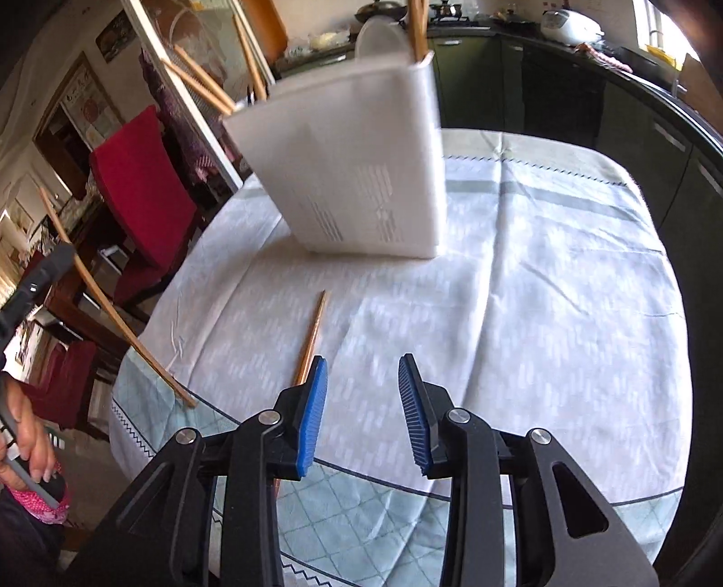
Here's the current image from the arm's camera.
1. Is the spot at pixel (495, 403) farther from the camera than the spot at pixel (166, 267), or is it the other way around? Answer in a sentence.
The farther one is the spot at pixel (166, 267).
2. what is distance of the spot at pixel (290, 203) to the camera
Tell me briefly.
21.2 cm.
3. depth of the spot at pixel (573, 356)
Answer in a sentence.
I'd estimate 15.2 cm.
